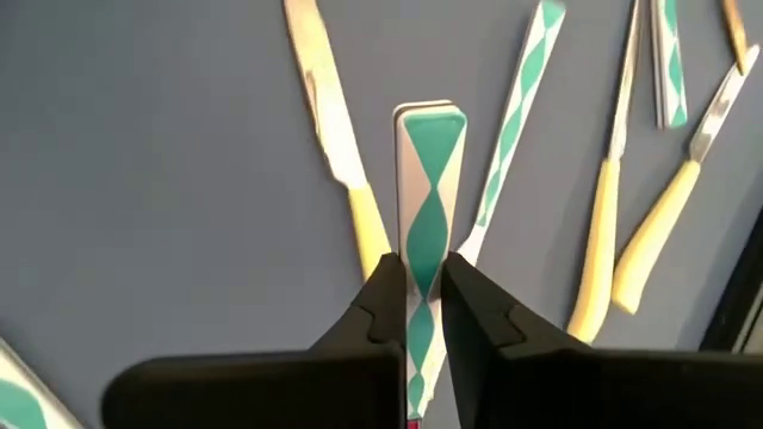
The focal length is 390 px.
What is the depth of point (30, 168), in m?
0.144
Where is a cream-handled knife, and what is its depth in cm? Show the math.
Position in the image: (311, 43)
Edge pixels: (319, 141), (351, 131)
Apparent size = sqrt((351 - 319)^2 + (141 - 131)^2) = 34 px
True size: about 1.5 cm
Depth = focal length * true size / apparent size = 390 * 1.5 / 34 = 17.2 cm
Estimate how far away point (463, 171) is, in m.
0.207
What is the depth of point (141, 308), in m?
0.161
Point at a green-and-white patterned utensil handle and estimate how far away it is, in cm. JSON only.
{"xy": [546, 19], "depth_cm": 20.5}
